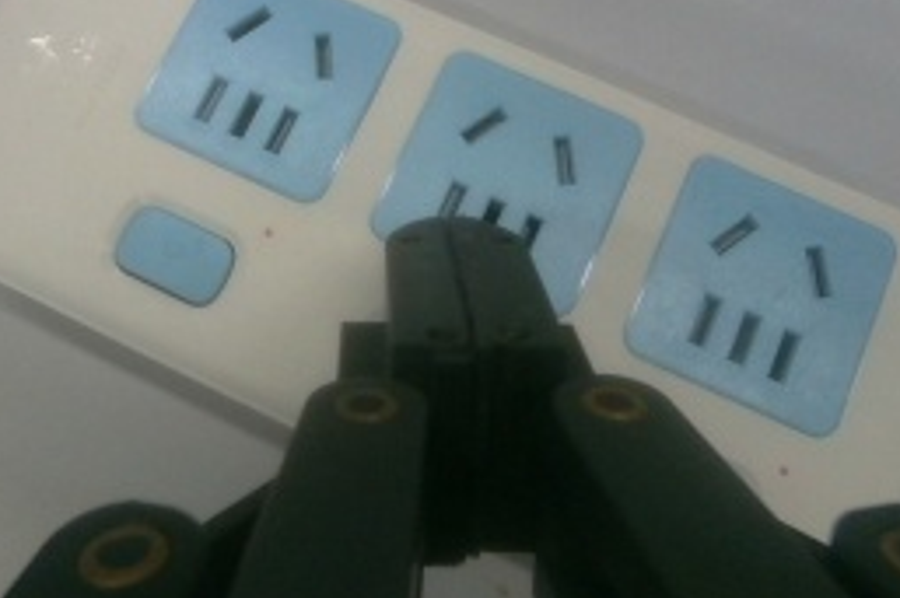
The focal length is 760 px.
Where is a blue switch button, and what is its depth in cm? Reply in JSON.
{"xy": [173, 253], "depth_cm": 11.7}
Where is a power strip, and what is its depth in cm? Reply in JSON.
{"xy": [208, 113], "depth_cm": 12.1}
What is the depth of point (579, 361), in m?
0.08
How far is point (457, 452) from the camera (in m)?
0.08
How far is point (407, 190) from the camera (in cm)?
11.8
